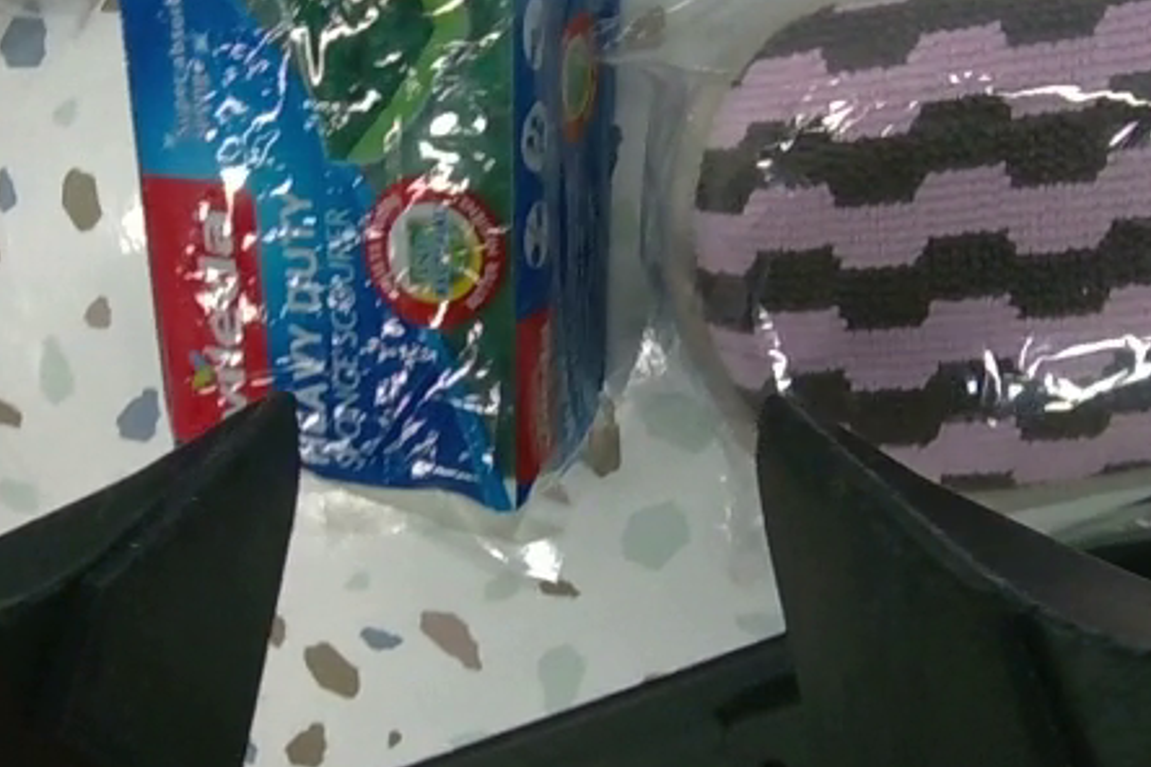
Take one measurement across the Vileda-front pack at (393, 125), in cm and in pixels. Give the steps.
Actual size ≈ 8.8 cm
Edge pixels: (137, 138), (611, 115)
Size in the image = √((611 - 137)² + (138 - 115)²) = 475 px
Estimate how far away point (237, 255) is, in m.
0.18
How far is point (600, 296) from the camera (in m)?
0.22
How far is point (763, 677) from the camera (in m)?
0.24
